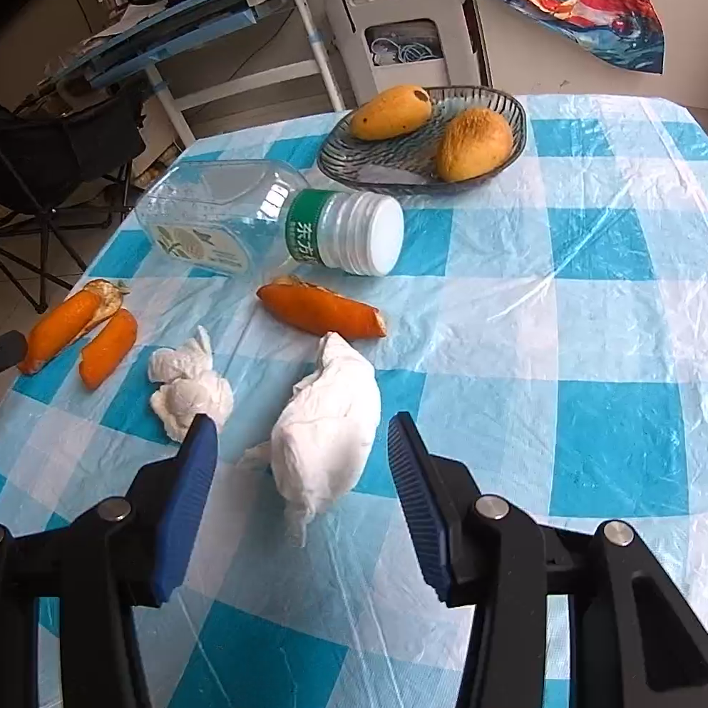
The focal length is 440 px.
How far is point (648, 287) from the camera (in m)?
0.153
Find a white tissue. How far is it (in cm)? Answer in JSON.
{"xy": [316, 452], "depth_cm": 13.2}
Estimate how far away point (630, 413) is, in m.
0.126
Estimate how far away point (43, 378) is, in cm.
25.9
